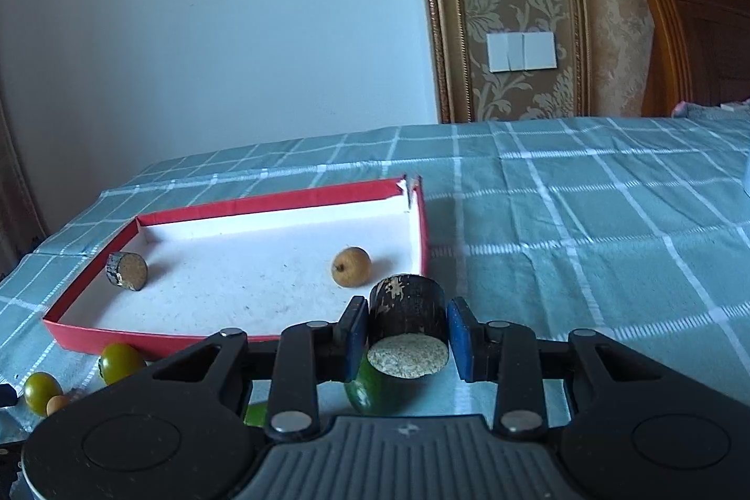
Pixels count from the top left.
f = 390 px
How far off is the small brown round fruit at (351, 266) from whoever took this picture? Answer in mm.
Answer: About 275 mm
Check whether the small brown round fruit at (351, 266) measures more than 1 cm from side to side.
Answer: Yes
